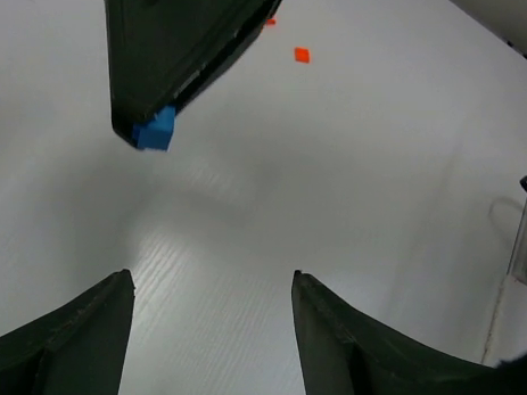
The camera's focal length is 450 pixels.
Question: From the camera's viewpoint, on which side of the small orange square located at (301, 52) is the blue lego located at (154, 134) not located: left or right?
Answer: Right

Question: Moving a pointer leftward across the image, is the small orange square located at (301, 52) reached after the blue lego located at (154, 134)?
Answer: No

Question: When rendering a z-buffer whose values increase with distance from the camera, which has the larger value, the blue lego located at (154, 134) or the small orange square located at (301, 52)?
Answer: The small orange square

